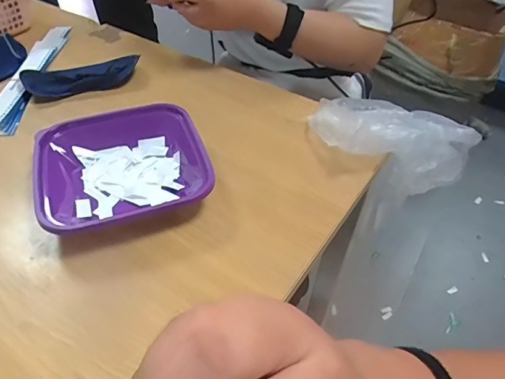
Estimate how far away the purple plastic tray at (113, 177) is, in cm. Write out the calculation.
Opposite edges: (33, 187), (205, 147)
Physical size ≈ 20.3 cm
Size in the image = √((205 − 33)² + (187 − 147)²) = 177 px
Focal length ≈ 410 px
Distance = focal length × physical size / size in the image = 410 × 20.3 / 177 = 47.0 cm
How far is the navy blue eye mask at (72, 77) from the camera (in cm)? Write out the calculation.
Opposite edges: (19, 77), (138, 60)
Physical size ≈ 18.2 cm
Size in the image = √((138 − 19)² + (77 − 60)²) = 120 px
Distance = focal length × physical size / size in the image = 410 × 18.2 / 120 = 62.2 cm
